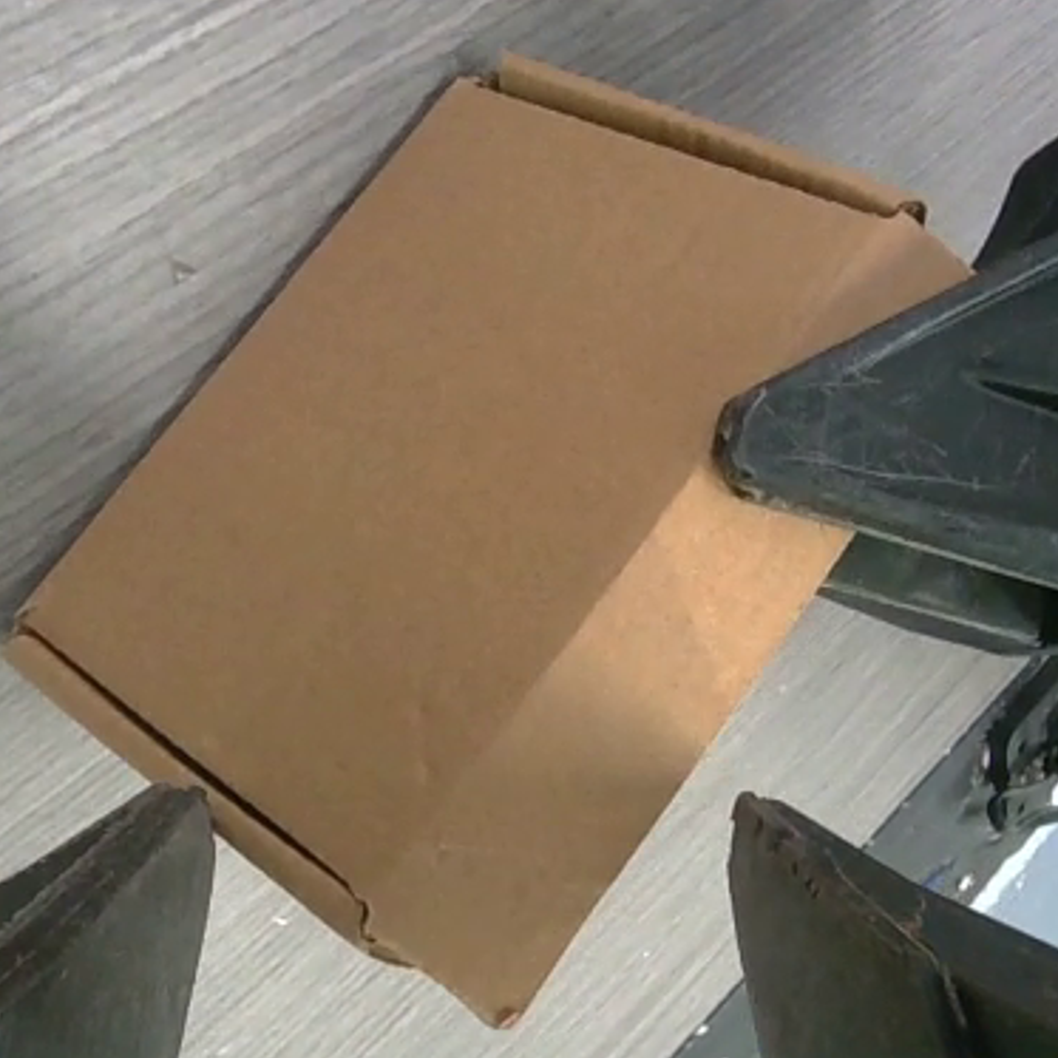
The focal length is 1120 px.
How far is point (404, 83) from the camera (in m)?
0.19
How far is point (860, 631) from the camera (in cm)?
36.4
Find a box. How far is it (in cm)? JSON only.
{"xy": [429, 594], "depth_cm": 15.7}
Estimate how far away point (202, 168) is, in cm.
17.6
